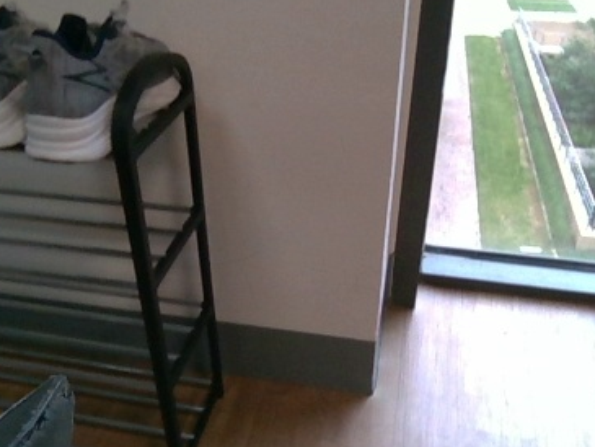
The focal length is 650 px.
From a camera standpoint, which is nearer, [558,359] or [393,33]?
[393,33]

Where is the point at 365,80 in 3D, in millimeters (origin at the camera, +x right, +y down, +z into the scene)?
(78, -162, 748)

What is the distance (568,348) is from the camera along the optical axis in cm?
113.6

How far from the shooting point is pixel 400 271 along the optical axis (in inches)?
45.49

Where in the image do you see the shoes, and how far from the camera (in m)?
[36,80], 0.599 m

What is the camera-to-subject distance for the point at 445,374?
3.553 ft

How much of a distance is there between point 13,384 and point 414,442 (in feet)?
2.182

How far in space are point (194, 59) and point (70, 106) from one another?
20.3 cm

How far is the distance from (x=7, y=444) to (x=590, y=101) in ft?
3.796

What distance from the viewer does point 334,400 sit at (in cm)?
103.6

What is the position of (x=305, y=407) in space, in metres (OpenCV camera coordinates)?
(0.013, 0.293, 1.022)

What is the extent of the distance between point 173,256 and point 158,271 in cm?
3.4

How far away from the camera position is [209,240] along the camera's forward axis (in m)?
0.896

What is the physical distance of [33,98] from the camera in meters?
0.609

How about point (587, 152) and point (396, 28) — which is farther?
point (587, 152)

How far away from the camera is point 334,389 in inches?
40.89

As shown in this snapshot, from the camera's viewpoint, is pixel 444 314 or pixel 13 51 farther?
pixel 444 314

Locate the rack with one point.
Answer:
[183, 263]

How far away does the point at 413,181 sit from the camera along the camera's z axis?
1061 mm
